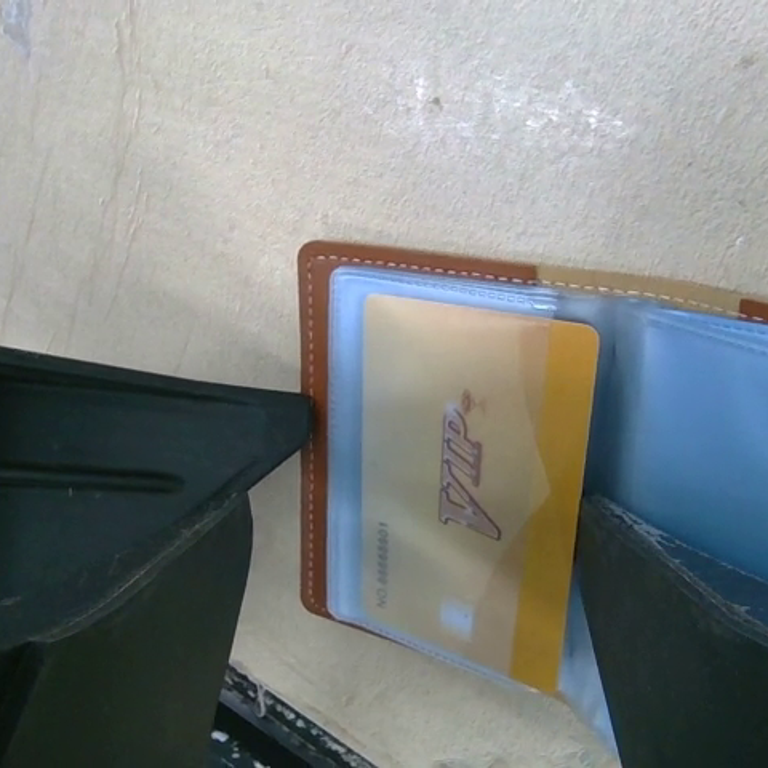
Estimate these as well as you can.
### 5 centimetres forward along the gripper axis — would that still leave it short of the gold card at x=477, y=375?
no

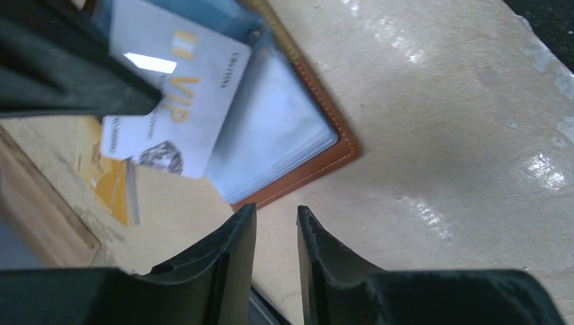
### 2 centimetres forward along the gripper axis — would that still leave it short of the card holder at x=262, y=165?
yes

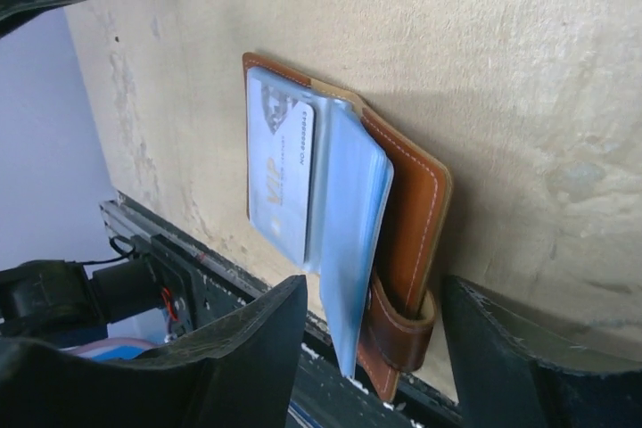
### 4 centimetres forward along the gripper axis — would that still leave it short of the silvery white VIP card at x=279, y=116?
yes

